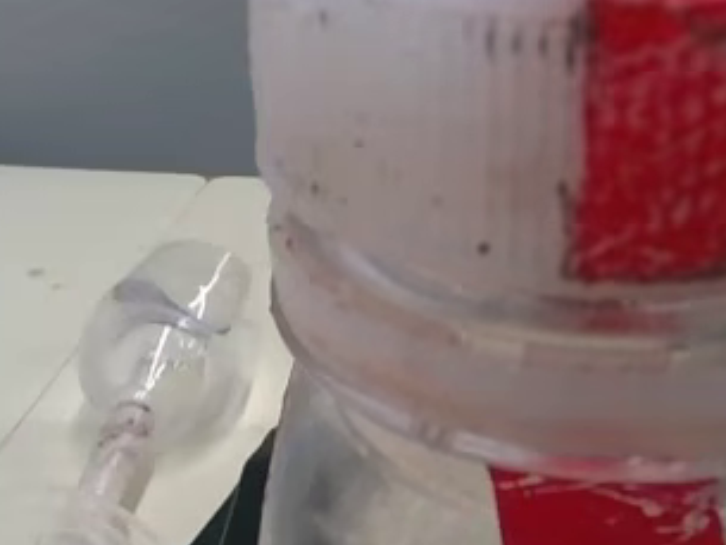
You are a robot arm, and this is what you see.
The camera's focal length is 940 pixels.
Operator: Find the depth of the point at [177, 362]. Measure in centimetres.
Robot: 38.1
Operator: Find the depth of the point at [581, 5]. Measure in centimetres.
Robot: 6.2
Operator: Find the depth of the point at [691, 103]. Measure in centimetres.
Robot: 6.3
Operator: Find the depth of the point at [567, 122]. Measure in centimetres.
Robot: 6.6
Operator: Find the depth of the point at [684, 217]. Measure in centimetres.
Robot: 6.7
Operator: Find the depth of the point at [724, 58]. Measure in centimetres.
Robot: 6.1
